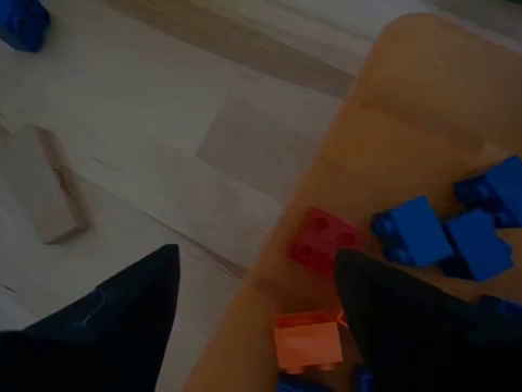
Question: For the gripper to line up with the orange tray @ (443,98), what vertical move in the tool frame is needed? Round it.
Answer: 4 centimeters up.

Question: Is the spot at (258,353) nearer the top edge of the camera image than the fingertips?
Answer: No.

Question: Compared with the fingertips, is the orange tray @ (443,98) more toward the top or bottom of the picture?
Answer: Top.

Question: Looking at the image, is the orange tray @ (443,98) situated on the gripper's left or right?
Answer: Right.

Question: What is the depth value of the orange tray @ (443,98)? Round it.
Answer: 21 centimeters.

